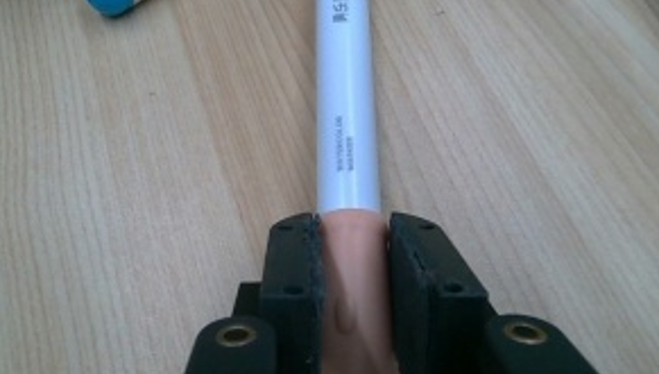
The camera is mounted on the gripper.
Q: Range to the peach cap seen at <356, 309>?
A: 8.5 cm
Q: Which lies at a shorter distance from the camera: point <497, 103> or point <159, 273>?
A: point <159, 273>
Q: How far into the scene is point <173, 17>, counting from the camera?
A: 15.3 cm
